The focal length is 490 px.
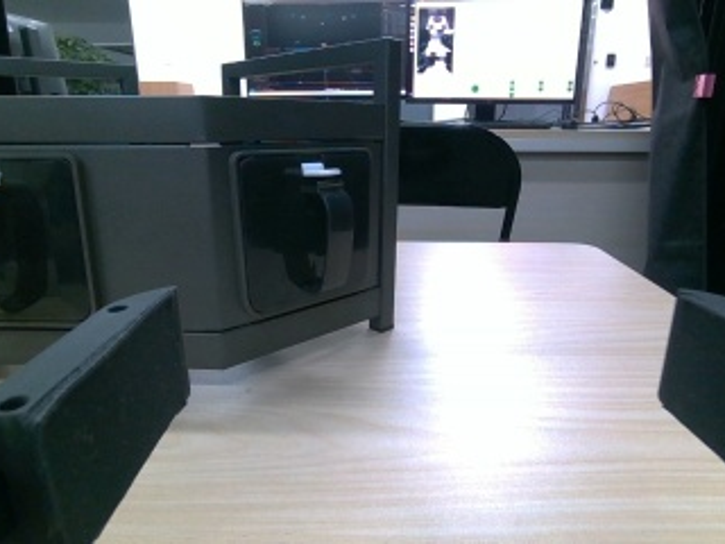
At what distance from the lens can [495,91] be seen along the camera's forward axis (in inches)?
69.48

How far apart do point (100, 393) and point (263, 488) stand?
0.376ft

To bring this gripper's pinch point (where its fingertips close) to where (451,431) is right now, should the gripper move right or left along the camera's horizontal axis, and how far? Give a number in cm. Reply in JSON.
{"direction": "right", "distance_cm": 2.4}

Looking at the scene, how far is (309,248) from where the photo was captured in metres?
0.23

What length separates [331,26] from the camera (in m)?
1.80

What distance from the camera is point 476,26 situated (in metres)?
1.71

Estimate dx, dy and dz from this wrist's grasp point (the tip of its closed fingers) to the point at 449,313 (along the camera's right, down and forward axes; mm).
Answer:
(45, 21, 211)

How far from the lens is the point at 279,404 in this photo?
0.22 meters

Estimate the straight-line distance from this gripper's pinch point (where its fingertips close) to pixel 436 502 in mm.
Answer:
87

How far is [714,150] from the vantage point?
3.812 ft

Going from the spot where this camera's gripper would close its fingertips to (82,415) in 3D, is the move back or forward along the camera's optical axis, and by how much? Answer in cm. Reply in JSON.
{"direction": "back", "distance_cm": 4.7}

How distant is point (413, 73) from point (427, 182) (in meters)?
0.93

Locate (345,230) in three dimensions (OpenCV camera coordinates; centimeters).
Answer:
(-0.7, -1.8, 21.9)

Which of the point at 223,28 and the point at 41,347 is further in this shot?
the point at 223,28

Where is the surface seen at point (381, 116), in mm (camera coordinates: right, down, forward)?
(10, -81, 257)

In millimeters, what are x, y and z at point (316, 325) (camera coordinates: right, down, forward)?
(-24, 27, 256)

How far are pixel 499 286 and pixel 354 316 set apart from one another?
151 mm

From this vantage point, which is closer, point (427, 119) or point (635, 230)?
point (635, 230)

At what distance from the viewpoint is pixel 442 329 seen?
29.8 cm

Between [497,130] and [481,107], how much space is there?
12.12 inches

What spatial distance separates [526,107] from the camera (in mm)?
1793

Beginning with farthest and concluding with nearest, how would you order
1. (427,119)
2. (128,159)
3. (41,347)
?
(427,119) → (41,347) → (128,159)

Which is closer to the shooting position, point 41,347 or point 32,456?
point 32,456

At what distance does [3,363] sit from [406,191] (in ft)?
2.93

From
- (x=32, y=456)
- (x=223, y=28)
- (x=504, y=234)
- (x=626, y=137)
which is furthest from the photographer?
(x=223, y=28)

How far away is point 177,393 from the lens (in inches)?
3.65

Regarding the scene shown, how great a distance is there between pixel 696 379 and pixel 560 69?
188.3cm
